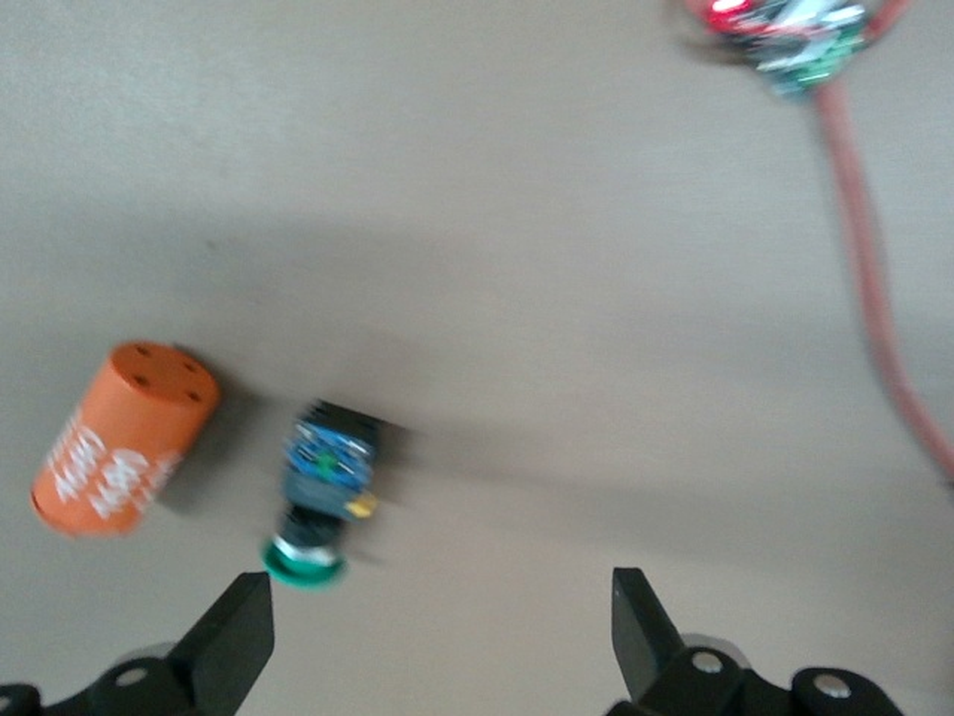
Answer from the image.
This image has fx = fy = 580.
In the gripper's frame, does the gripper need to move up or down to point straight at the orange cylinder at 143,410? Up.
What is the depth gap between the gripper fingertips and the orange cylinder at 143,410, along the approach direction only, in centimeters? 7.1 centimeters forward.
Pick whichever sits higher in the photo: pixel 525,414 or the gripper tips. Pixel 525,414.
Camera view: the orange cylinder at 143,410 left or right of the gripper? Left!
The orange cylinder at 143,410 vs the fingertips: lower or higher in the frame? Higher.
